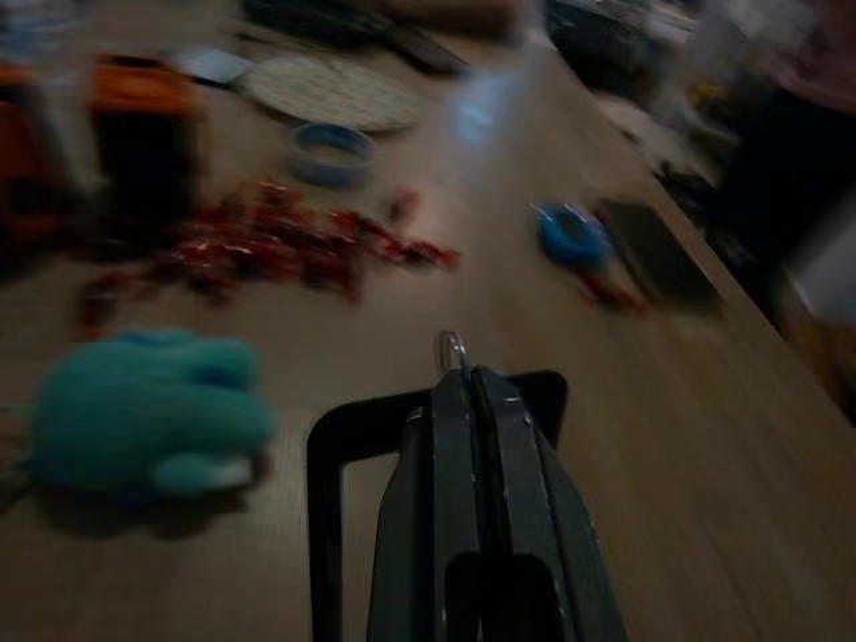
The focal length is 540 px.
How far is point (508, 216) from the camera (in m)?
0.508
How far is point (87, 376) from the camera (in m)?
0.227
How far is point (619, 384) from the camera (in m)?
0.374
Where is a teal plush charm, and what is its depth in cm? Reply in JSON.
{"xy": [147, 415], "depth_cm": 22.6}
